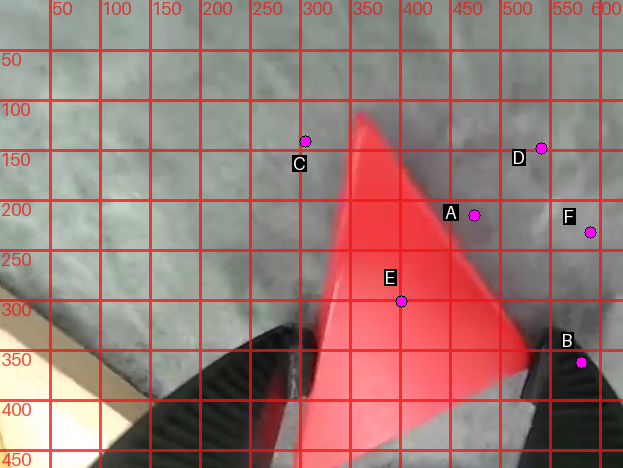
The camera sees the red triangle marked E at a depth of 10 cm.
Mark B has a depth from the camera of 10 cm.
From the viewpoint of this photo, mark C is 9 cm away.
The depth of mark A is 10 cm.
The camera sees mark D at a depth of 9 cm.
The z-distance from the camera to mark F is 10 cm.
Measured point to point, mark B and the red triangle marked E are 4 cm apart.
